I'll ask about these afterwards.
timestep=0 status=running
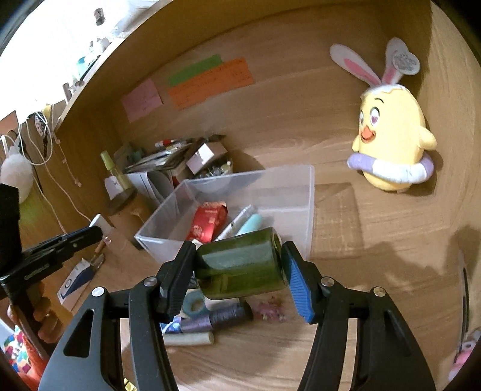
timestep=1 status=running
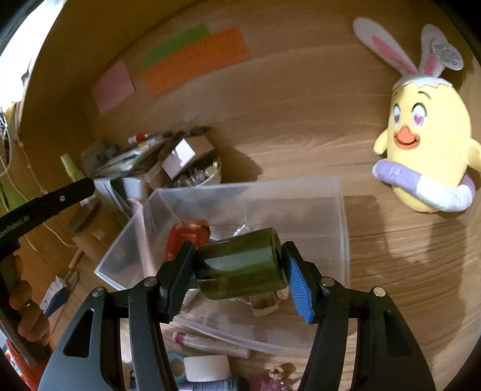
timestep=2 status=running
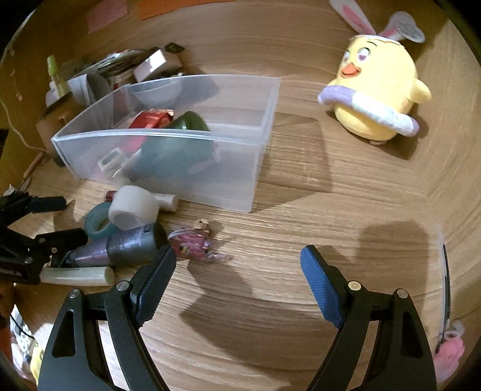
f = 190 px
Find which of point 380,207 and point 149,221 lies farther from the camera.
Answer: Point 380,207
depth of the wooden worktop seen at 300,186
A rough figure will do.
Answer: Around 17 centimeters
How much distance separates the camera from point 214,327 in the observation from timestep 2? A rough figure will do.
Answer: Around 10 centimeters
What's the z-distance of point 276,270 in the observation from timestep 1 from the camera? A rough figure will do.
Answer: Around 10 centimeters
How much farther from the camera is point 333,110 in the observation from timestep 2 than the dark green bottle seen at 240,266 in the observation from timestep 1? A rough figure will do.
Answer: 20 centimeters
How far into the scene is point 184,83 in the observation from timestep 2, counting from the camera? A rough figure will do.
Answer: Around 22 centimeters
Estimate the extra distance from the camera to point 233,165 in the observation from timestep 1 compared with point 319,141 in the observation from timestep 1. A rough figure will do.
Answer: Around 8 centimeters
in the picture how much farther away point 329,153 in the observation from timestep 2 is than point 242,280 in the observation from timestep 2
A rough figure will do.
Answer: Around 9 centimeters
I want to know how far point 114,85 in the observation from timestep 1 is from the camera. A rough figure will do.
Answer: Around 29 centimeters
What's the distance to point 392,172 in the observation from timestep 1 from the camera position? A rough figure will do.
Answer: Around 15 centimeters
